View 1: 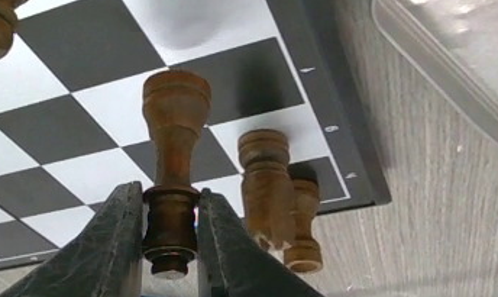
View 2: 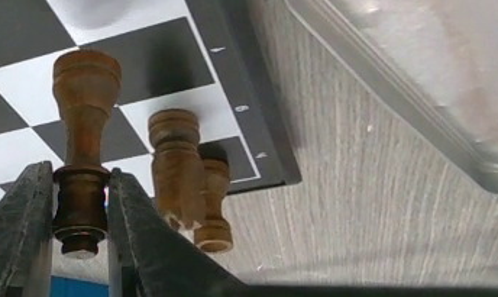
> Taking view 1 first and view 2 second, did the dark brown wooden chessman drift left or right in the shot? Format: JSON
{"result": "left"}
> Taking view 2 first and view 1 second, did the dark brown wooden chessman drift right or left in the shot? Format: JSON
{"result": "right"}
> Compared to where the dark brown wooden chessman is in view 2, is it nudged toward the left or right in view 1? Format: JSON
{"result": "right"}
